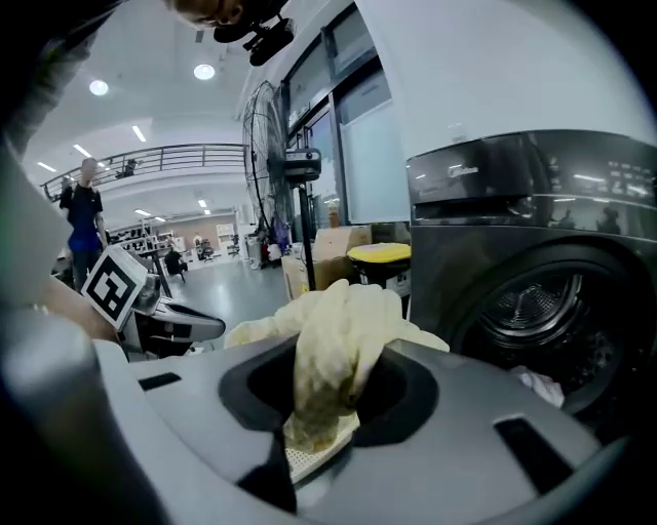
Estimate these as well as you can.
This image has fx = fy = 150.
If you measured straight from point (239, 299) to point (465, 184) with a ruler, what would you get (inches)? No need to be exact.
about 81 in
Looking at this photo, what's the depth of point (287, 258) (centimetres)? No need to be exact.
about 132 cm
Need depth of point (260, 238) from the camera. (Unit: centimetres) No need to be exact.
about 333 cm
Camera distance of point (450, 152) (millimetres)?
about 185 mm
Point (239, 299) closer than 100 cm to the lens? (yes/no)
no
